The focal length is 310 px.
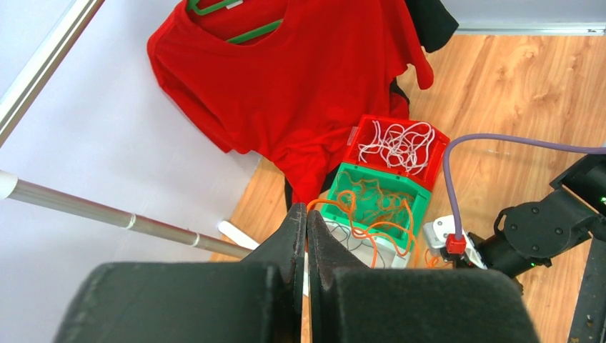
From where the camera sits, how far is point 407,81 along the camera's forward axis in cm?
75.2

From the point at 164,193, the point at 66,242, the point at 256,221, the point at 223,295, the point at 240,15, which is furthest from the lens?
the point at 256,221

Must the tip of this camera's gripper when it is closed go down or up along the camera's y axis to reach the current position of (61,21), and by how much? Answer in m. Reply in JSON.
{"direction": "up", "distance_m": 0.166}

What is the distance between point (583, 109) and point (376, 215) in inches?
16.77

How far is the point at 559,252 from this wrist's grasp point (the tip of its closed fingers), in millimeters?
302

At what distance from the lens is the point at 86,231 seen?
1.776 feet

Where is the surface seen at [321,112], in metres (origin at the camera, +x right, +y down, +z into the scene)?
(0.029, -0.142, 0.706)

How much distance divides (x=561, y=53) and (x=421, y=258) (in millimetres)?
504

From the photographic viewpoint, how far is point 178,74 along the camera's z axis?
1.813 feet

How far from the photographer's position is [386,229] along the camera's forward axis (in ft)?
2.030

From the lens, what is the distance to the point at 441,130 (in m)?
0.664

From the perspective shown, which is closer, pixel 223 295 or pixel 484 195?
pixel 223 295

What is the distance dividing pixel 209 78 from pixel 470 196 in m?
0.542

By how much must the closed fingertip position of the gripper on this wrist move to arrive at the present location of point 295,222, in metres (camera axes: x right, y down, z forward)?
(-0.004, 0.000, -0.031)

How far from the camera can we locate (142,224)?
15.99 inches

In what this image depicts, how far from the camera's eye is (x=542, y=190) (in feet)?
1.766

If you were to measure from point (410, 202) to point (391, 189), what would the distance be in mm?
45

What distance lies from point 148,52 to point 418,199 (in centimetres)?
54.5

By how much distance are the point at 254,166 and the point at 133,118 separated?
0.341 metres

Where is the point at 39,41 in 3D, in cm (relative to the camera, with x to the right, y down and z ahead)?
(-37.5, -18.5, 42.6)

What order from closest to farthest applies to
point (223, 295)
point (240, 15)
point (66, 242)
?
point (223, 295)
point (240, 15)
point (66, 242)

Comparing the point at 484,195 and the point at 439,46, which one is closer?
the point at 439,46

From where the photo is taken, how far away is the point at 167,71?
553mm

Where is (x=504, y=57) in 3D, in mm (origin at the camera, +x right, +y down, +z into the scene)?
(429, -257, 669)

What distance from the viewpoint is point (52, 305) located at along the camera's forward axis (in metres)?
0.527

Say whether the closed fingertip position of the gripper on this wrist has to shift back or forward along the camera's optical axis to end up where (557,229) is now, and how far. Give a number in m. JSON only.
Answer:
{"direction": "forward", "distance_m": 0.157}

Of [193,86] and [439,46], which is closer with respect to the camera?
[439,46]
